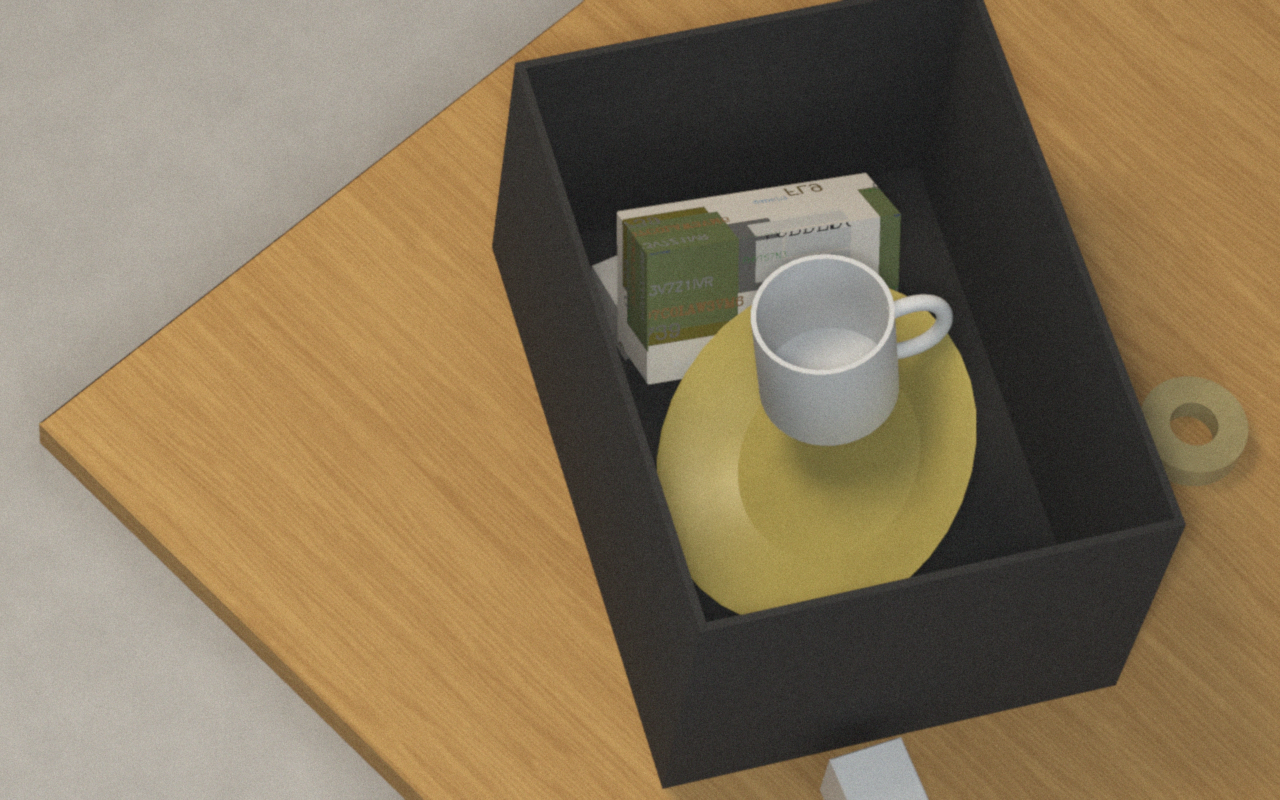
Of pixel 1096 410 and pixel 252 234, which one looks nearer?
pixel 1096 410

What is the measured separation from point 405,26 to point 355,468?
4.089ft

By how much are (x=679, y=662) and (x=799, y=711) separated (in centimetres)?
11.1

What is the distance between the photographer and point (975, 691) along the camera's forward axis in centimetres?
273.2

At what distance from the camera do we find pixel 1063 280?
271.1cm

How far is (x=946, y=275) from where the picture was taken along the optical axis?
2.923 metres

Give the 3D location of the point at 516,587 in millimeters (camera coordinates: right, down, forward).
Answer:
(-78, 118, 2784)

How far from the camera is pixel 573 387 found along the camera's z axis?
8.989 ft

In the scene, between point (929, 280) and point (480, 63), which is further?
point (480, 63)

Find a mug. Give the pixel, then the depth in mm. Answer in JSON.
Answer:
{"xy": [833, 347], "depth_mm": 2727}

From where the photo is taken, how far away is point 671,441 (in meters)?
2.779

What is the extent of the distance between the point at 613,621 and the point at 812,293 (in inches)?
9.69

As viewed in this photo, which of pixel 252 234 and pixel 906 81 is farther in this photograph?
pixel 252 234

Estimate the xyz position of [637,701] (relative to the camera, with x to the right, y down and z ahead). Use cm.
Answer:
(-0.2, 18.7, 274.4)

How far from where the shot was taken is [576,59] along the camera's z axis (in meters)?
2.720

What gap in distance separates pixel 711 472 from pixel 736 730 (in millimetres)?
182

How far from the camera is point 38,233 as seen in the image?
3.858m

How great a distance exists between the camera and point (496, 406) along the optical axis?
2846mm
